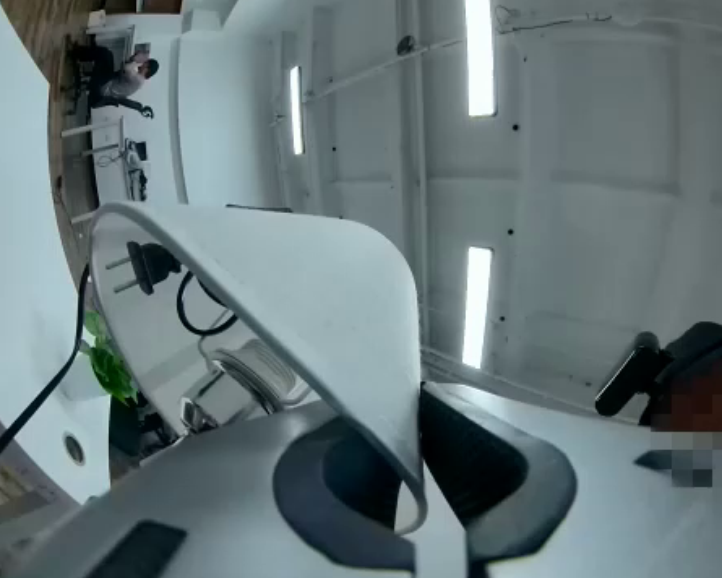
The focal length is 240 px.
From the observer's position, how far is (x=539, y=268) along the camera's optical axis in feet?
6.832

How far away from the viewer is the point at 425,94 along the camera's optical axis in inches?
86.53

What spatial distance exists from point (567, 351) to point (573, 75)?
9.394ft

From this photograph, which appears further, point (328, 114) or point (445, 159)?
point (328, 114)

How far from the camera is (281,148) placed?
3868 mm

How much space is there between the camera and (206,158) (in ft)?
11.478

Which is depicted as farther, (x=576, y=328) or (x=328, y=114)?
(x=328, y=114)

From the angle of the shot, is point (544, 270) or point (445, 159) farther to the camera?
point (445, 159)

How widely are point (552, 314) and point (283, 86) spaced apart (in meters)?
5.185

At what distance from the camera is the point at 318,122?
3216mm

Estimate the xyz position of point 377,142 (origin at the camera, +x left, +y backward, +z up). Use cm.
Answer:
(-15.0, -283.5, 188.9)

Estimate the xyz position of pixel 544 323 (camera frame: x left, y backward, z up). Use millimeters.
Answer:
(-1993, -2238, -442)

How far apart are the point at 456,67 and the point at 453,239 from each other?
1955 millimetres

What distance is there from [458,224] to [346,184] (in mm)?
1821

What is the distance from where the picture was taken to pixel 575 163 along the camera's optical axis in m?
1.463

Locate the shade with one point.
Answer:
[299,306]

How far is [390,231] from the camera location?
319.9cm

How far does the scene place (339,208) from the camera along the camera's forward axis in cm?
380.3
